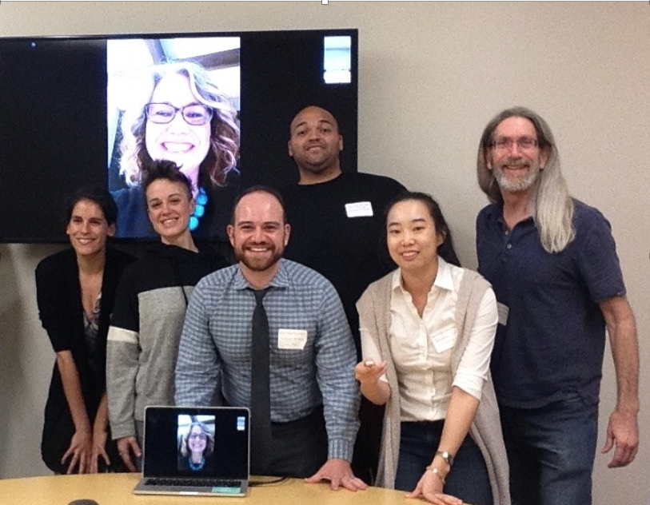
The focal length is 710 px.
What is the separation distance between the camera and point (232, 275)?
223cm

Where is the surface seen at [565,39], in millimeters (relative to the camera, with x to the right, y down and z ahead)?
(1027, -909, 3012)

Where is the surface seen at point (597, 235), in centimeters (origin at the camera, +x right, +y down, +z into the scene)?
(85, -5, 219)

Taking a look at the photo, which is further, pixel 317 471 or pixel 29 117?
pixel 29 117

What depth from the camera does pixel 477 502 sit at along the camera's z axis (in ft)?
6.92

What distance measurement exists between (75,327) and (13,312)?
0.80m

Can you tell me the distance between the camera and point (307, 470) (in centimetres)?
219

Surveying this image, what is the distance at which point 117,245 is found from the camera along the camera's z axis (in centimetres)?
314

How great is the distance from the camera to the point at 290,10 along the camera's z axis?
3127 mm

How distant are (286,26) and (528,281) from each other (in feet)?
5.36

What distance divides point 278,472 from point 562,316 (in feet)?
3.32

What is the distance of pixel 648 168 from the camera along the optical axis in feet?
9.87

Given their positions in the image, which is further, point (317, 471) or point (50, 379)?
point (50, 379)

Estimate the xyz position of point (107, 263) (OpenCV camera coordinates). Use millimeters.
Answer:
(-854, 42, 2771)

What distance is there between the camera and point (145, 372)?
2.35 meters

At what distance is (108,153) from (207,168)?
45 cm

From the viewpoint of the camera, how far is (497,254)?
232 cm

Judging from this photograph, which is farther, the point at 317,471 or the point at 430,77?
the point at 430,77

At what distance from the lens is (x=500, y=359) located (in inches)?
91.4

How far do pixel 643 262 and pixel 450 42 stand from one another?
126 cm

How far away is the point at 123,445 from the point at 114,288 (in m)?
0.63
